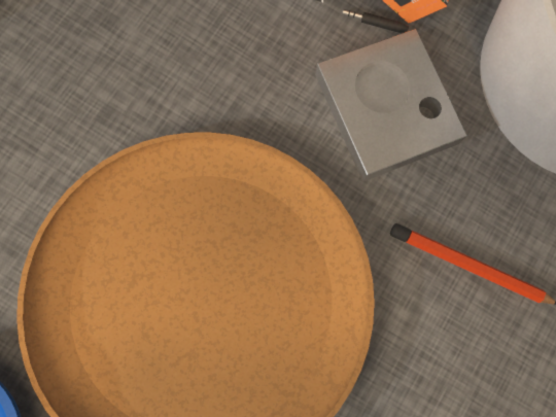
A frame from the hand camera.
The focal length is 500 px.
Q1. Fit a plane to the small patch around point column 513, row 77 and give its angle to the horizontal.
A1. 83°

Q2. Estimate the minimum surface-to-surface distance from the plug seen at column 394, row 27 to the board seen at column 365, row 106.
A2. 0.5 centimeters

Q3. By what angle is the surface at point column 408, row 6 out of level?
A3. 90°

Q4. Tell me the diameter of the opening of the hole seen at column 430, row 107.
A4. 1.5 centimeters

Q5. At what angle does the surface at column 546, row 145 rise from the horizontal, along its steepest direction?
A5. 82°

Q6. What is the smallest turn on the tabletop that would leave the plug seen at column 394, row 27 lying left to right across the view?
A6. 14°

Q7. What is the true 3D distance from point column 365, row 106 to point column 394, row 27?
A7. 6.6 centimeters

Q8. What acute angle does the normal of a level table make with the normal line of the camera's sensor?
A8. 14°

